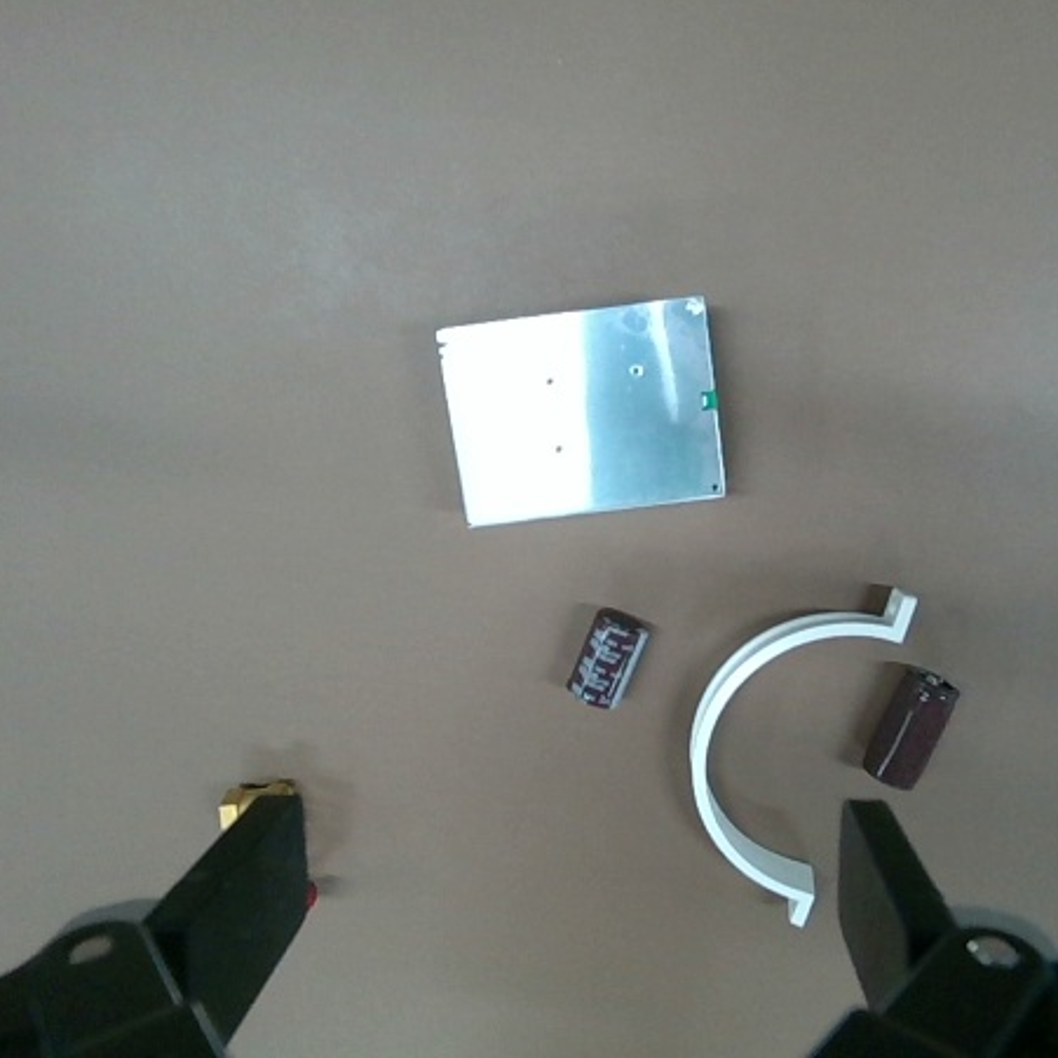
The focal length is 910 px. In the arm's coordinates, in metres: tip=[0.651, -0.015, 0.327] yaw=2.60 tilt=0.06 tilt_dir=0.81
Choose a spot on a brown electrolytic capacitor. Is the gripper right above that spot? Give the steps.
Brown electrolytic capacitor: at (911, 728)
Spot straight below the gripper: (618, 528)
Gap right in the image ≈ 0.154 m
Gap up in the image ≈ -0.106 m
Image right, in the arm's axes = (cos(yaw), sin(yaw)) = (cos(2.60), sin(2.60)) = (-0.857, 0.516)
Image up, in the arm's axes = (-sin(yaw), cos(yaw)) = (-0.516, -0.857)
Move = gap right × image right + gap up × image up = 0.154 × (-0.857, 0.516) + (-0.106) × (-0.516, -0.857) = (-0.077, 0.170) m
Goal = tip + move = (0.651, -0.015) + (-0.077, 0.170) = (0.574, 0.155) m
Distance to move = √((-0.077)² + 0.170²) = 0.187 m
Lined up (within 0.02 m)? 0.187 ≥ 0.02, so no
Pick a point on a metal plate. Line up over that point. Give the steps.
Metal plate: at (582, 411)
Spot straight below the gripper: (618, 528)
Gap right in the image ≈ -0.016 m
Gap up in the image ≈ 0.065 m
Image right, in the arm's axes = (cos(yaw), sin(yaw)) = (cos(2.60), sin(2.60)) = (-0.857, 0.516)
Image up, in the arm's axes = (-sin(yaw), cos(yaw)) = (-0.516, -0.857)
Move = gap right × image right + gap up × image up = -0.016 × (-0.857, 0.516) + 0.065 × (-0.516, -0.857) = (-0.020, -0.064) m
Goal = tip + move = (0.651, -0.015) + (-0.020, -0.064) = (0.631, -0.079) m
Distance to move = √((-0.020)² + (-0.064)²) = 0.067 m
Lined up to begin with (within 0.02 m)? 0.067 ≥ 0.02, so no
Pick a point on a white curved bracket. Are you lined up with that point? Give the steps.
White curved bracket: at (791, 880)
Spot straight below the gripper: (618, 528)
Gap right in the image ≈ 0.093 m
Gap up in the image ≈ -0.200 m
Image right, in the arm's axes = (cos(yaw), sin(yaw)) = (cos(2.60), sin(2.60)) = (-0.857, 0.516)
Image up, in the arm's axes = (-sin(yaw), cos(yaw)) = (-0.516, -0.857)
Move = gap right × image right + gap up × image up = 0.093 × (-0.857, 0.516) + (-0.200) × (-0.516, -0.857) = (0.023, 0.219) m
Goal = tip + move = (0.651, -0.015) + (0.023, 0.219) = (0.674, 0.204) m
Distance to move = √(0.023² + 0.219²) = 0.220 m
Lined up (within 0.02 m)? 0.220 ≥ 0.02, so no
